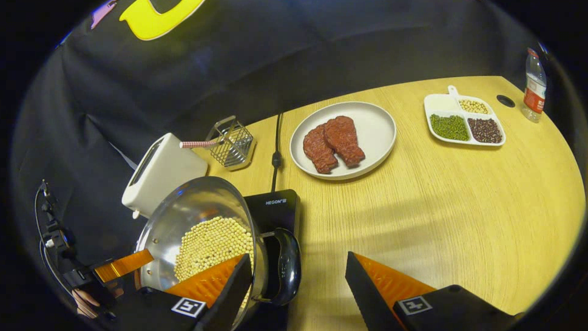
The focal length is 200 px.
Query: Taking 40 cm as the threshold, is the pot located at 182,209 beyond it from the camera?
(1) No
(2) Yes
Result: 1
Query: What distance separates the wooden table located at 454,215 from the camera?
(1) 36.5 cm
(2) 9.8 cm
(3) 18.9 cm
Result: 3
Query: Guess how far the cooktop located at 273,209 is from the lens.
(1) 8.6 cm
(2) 15.2 cm
(3) 48.3 cm
(4) 27.1 cm
Result: 4
Query: Which sits in front relative to the camera, the point at 336,36 or the point at 382,230?
(1) the point at 382,230
(2) the point at 336,36
Result: 1
Query: Report the depth value at the point at 239,242.
(1) 24.0 cm
(2) 6.1 cm
(3) 12.0 cm
Result: 1
